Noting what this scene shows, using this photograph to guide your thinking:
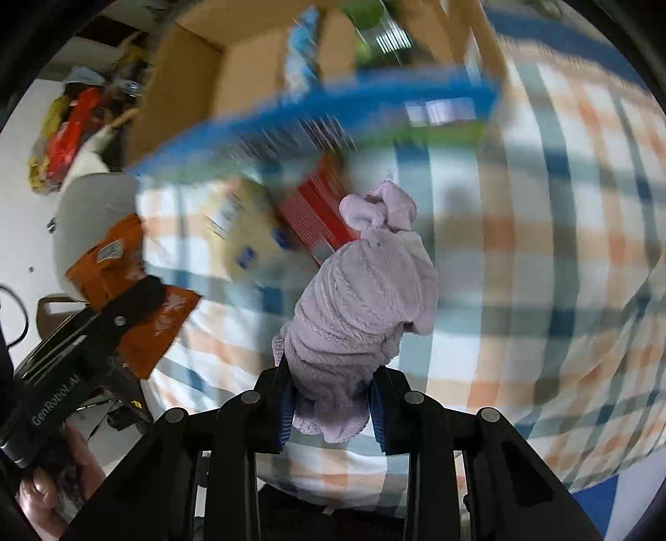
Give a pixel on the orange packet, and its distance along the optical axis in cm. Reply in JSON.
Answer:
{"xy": [129, 266], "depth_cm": 13.9}

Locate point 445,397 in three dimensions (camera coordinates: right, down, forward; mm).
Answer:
(106, 104, 192)

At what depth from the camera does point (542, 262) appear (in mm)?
154

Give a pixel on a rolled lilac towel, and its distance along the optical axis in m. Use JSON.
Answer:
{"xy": [366, 287], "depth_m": 0.082}

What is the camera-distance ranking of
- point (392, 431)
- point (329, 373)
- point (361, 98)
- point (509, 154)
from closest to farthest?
point (392, 431) → point (329, 373) → point (361, 98) → point (509, 154)

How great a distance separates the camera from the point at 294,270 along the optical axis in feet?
0.787

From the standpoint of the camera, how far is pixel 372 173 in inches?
7.95

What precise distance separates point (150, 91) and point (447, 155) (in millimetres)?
352

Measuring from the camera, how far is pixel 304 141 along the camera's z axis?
0.618 ft

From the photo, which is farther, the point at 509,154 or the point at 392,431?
the point at 509,154

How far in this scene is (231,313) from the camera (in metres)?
0.273

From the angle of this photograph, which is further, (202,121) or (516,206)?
(202,121)

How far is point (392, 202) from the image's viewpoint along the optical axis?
9.5 cm

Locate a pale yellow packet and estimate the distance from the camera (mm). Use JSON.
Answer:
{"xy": [246, 229], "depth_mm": 236}

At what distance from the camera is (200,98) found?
273mm

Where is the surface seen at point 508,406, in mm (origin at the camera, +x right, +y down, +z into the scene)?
(168, 116, 167)

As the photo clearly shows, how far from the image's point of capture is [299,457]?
245 mm

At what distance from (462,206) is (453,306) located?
0.079 m

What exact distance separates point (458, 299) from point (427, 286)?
12.5 centimetres

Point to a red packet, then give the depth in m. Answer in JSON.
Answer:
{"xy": [321, 217], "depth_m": 0.224}
